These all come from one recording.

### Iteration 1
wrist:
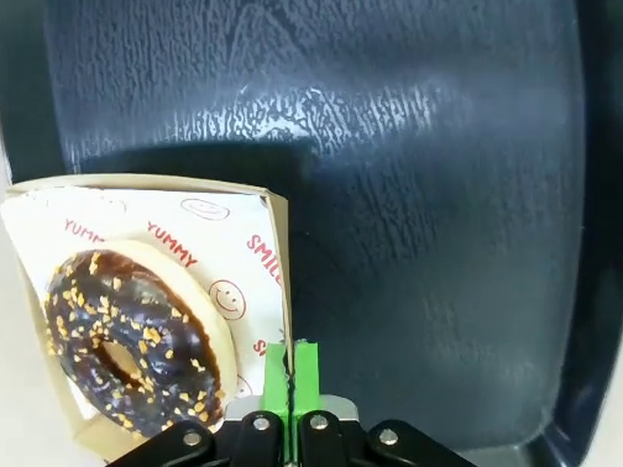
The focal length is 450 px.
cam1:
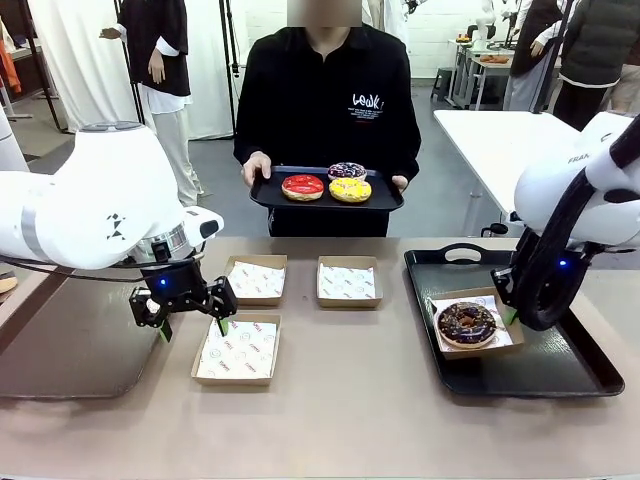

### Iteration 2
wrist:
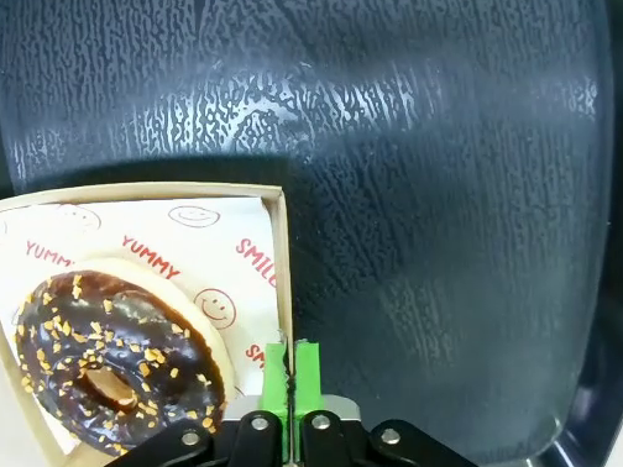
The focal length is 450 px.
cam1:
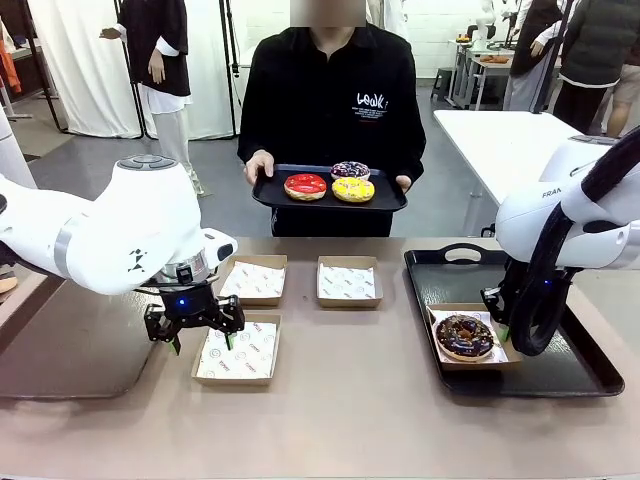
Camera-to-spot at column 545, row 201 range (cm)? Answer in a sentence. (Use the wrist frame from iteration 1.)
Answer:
The spot at column 545, row 201 has a depth from the camera of 18.4cm.
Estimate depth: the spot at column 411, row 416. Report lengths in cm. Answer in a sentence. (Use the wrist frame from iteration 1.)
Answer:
The spot at column 411, row 416 appears at a camera distance of 22.5cm.
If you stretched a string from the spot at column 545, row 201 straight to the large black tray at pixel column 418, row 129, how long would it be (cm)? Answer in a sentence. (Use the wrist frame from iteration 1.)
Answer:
The estimated distance from the large black tray at pixel column 418, row 129 to the spot at column 545, row 201 is 6.8cm.
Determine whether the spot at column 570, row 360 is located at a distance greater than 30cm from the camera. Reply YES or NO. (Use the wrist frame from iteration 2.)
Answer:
NO
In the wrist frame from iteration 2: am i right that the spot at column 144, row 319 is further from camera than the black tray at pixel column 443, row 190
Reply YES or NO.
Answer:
NO
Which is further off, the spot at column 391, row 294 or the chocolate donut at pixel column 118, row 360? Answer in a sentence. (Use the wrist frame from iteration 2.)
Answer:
Looking at the spot at column 391, row 294 and the chocolate donut at pixel column 118, row 360, the one further back is the spot at column 391, row 294.
